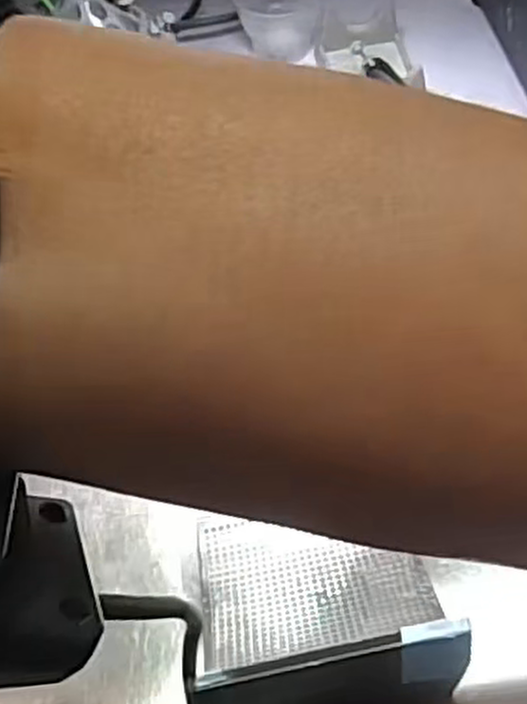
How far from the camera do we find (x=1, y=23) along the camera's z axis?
93 mm

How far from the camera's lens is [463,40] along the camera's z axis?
1.855ft

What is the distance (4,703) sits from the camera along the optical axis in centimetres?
33.7

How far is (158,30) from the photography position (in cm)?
51.7

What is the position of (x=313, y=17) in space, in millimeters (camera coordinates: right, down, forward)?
(38, -254, 566)

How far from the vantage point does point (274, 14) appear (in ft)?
1.852

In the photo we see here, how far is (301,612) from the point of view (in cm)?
31.8

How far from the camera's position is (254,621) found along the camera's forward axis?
318 mm

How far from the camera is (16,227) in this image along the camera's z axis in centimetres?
9.0

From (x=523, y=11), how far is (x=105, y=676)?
1.543ft

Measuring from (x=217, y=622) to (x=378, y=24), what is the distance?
1.439 feet

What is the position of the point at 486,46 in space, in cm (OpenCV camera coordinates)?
(17.0, -23.2, 55.6)

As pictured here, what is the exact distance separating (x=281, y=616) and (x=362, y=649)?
0.065 m

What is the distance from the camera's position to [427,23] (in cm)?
58.5

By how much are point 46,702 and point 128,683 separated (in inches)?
1.37

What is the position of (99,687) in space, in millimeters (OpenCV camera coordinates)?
(-70, 144, 334)

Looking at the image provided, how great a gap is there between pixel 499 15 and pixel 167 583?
0.454m
